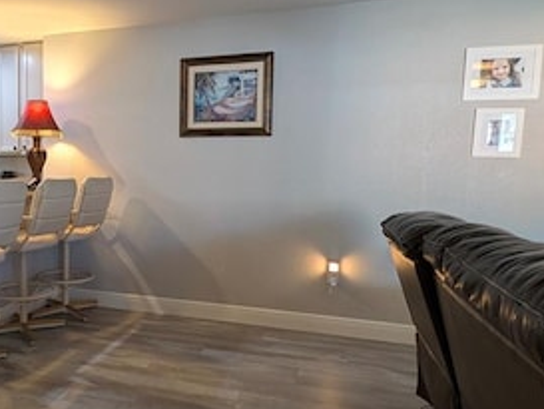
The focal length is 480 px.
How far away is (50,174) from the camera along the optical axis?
3.98 metres

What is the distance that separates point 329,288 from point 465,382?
211 cm

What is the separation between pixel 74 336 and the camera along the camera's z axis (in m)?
3.15

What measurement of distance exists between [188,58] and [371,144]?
1.53m

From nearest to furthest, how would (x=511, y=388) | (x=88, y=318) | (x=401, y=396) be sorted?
(x=511, y=388) < (x=401, y=396) < (x=88, y=318)

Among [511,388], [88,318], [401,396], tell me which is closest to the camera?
[511,388]

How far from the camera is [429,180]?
12.1 ft

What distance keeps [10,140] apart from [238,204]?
7.47ft

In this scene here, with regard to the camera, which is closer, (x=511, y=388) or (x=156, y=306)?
(x=511, y=388)

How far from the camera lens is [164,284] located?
12.8 ft

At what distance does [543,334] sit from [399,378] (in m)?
2.29

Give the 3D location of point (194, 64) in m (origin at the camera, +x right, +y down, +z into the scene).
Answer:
(-0.65, -1.11, 3.73)

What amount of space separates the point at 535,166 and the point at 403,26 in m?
1.24

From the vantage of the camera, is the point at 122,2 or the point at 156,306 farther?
the point at 156,306

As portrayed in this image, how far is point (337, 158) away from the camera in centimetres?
372

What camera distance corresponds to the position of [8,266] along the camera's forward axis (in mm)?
3299

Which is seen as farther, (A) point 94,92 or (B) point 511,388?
(A) point 94,92

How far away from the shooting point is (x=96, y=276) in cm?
394

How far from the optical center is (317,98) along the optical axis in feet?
12.1

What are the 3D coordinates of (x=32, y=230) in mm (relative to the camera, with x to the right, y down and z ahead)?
(-1547, 168, 2781)

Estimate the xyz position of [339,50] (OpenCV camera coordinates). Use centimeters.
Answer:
(42, -111, 366)

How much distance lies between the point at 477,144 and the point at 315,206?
1.10 m

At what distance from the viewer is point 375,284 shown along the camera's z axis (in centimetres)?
374
